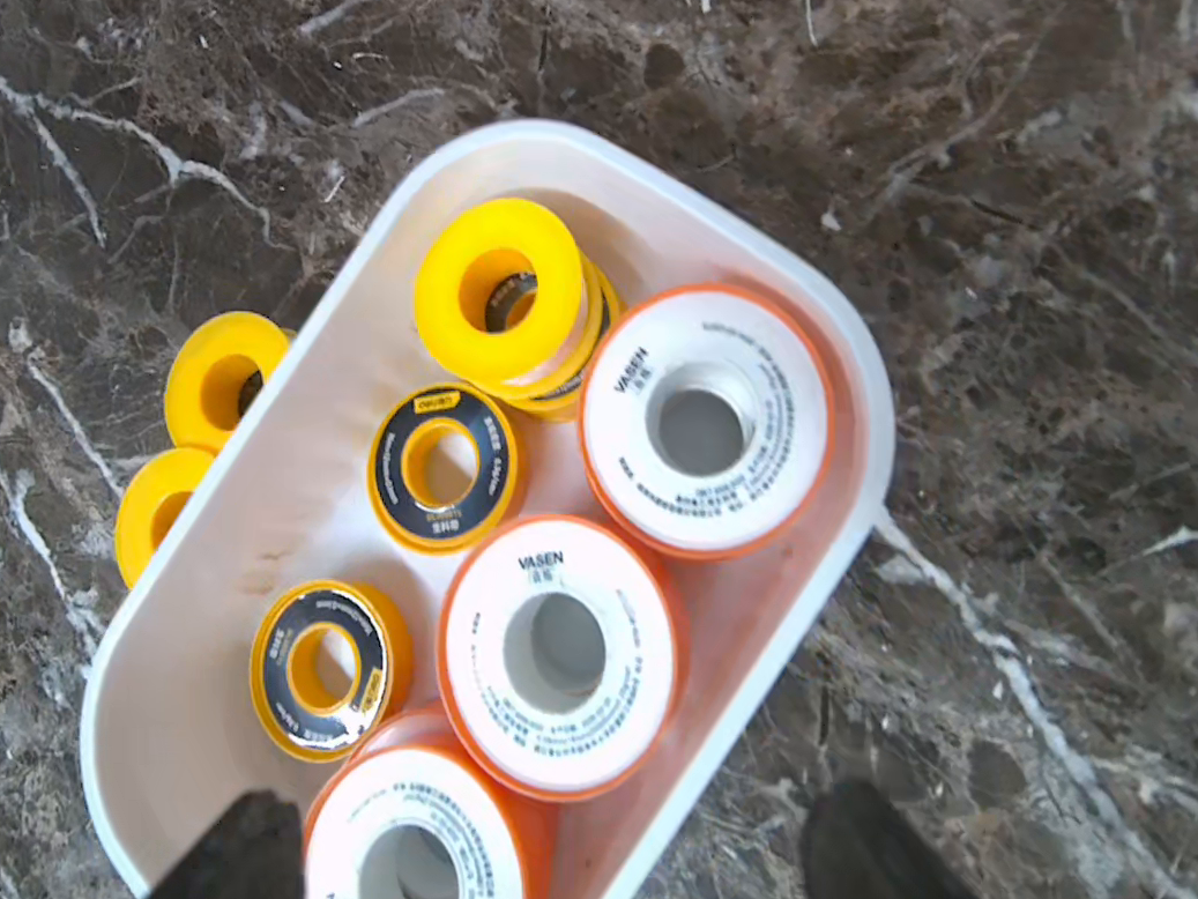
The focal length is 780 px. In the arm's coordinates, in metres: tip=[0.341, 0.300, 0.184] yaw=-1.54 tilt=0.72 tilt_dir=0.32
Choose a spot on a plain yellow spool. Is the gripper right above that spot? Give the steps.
Plain yellow spool: pixel (166, 483)
Where the gripper would land: (663, 684)
Error right in the image ≈ -0.186 m
Error up in the image ≈ 0.056 m
Image right, in the arm's axes = (cos(yaw), sin(yaw)) = (cos(-1.54), sin(-1.54)) = (0.031, -1.000)
Image up, in the arm's axes = (-sin(yaw), cos(yaw)) = (1.000, 0.031)
Move = error right × image right + error up × image up = -0.186 × (0.031, -1.000) + 0.056 × (1.000, 0.031) = (0.050, 0.188) m
Target = tip + move = (0.341, 0.300) + (0.050, 0.188) = (0.391, 0.488) m
Distance to move = √(0.050² + 0.188²) = 0.195 m
Lined up (within 0.02 m)? 0.195 ≥ 0.02, so no
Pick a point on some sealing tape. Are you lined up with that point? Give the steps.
Sealing tape: pixel (706, 401)
Where the gripper would land: (663, 684)
Error right in the image ≈ 0.014 m
Error up in the image ≈ 0.072 m
Image right, in the arm's axes = (cos(yaw), sin(yaw)) = (cos(-1.54), sin(-1.54)) = (0.031, -1.000)
Image up, in the arm's axes = (-sin(yaw), cos(yaw)) = (1.000, 0.031)
Move = error right × image right + error up × image up = 0.014 × (0.031, -1.000) + 0.072 × (1.000, 0.031) = (0.072, -0.012) m
Target = tip + move = (0.341, 0.300) + (0.072, -0.012) = (0.413, 0.288) m
Distance to move = √(0.072² + (-0.012)²) = 0.073 m
Lined up (within 0.02 m)? 0.073 ≥ 0.02, so no
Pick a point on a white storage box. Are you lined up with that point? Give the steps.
White storage box: pixel (274, 526)
Where the gripper would land: (663, 684)
Error right in the image ≈ -0.138 m
Error up in the image ≈ 0.040 m
Image right, in the arm's axes = (cos(yaw), sin(yaw)) = (cos(-1.54), sin(-1.54)) = (0.031, -1.000)
Image up, in the arm's axes = (-sin(yaw), cos(yaw)) = (1.000, 0.031)
Move = error right × image right + error up × image up = -0.138 × (0.031, -1.000) + 0.040 × (1.000, 0.031) = (0.036, 0.139) m
Target = tip + move = (0.341, 0.300) + (0.036, 0.139) = (0.377, 0.439) m
Distance to move = √(0.036² + 0.139²) = 0.144 m
Lined up (within 0.02 m)? 0.144 ≥ 0.02, so no
